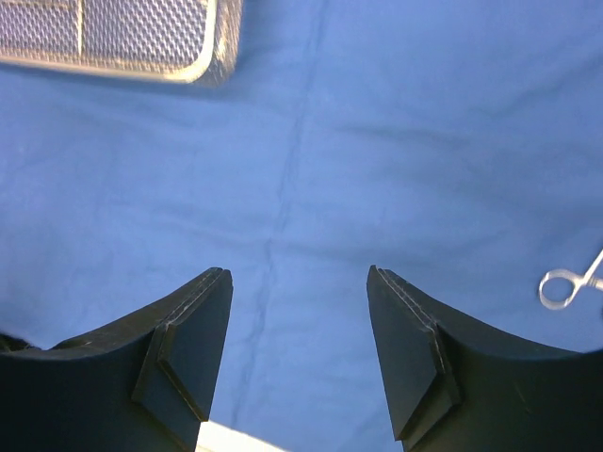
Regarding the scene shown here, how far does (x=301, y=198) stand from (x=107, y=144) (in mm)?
211

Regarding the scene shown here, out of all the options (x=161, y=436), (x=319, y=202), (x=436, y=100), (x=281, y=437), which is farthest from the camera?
(x=281, y=437)

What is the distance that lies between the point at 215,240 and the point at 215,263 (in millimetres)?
24

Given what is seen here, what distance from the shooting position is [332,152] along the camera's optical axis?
32.6 cm

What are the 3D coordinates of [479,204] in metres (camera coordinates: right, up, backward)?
(0.148, 0.016, -0.304)

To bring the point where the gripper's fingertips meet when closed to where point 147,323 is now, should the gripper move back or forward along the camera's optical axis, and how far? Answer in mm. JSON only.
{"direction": "back", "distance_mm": 63}

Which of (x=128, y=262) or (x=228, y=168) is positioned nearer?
(x=228, y=168)

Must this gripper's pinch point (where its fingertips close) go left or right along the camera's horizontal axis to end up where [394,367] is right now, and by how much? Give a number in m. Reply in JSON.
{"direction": "right", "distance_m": 0.032}

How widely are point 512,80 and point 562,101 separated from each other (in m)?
0.04

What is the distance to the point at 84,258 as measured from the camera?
416 mm

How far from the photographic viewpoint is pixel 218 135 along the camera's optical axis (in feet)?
1.14

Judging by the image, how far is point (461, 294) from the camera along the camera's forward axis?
0.32 meters

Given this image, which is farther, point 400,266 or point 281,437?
point 281,437

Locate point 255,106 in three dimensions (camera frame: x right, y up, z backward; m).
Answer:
(-0.040, 0.107, -0.335)

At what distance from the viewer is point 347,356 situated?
1.176 ft

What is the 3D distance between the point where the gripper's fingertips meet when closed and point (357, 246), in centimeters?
19.4

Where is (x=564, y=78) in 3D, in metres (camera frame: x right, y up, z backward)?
(0.197, 0.109, -0.273)

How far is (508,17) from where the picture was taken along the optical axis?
27.5 centimetres

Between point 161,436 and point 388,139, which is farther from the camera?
point 388,139

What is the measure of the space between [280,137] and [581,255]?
0.874ft

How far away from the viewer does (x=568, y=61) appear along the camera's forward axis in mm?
270

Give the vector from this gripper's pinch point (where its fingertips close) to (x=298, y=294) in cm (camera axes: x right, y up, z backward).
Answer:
(0.2, -4.8, -21.0)

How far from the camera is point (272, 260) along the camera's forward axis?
359 mm

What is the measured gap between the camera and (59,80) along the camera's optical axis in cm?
38.0

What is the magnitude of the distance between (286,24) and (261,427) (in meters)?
0.40

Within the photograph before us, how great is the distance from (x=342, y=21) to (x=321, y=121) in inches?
3.25

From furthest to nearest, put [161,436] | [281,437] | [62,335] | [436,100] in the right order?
[62,335]
[281,437]
[436,100]
[161,436]
